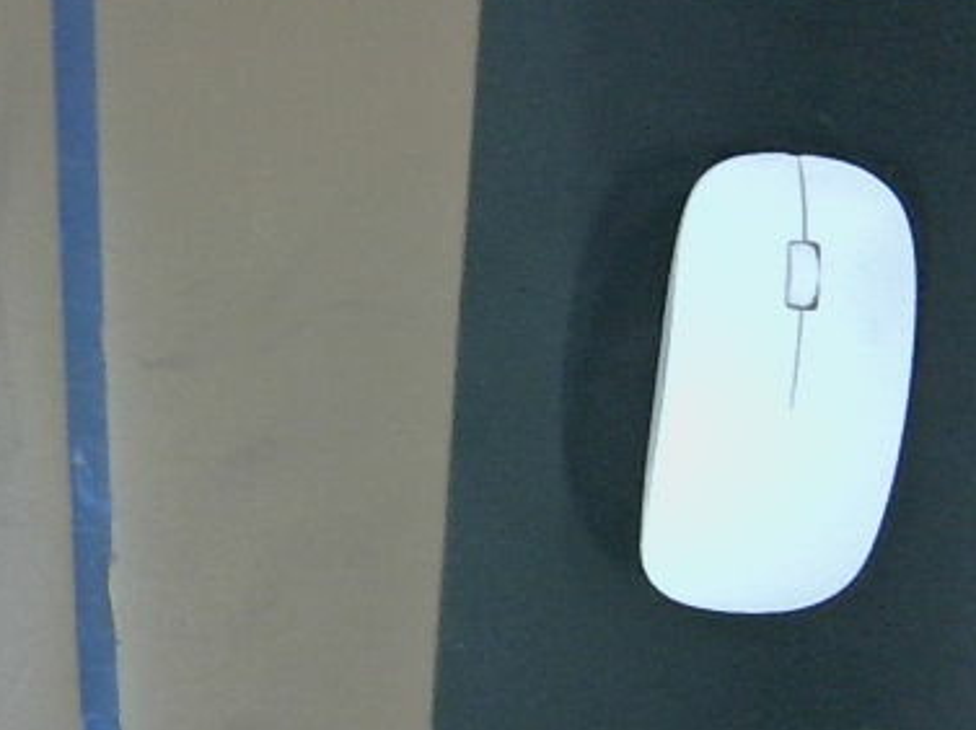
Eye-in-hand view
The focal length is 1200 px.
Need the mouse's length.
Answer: Approx. 4.3 inches
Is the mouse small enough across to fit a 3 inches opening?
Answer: Yes
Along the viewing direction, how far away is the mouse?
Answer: Approx. 10.8 inches
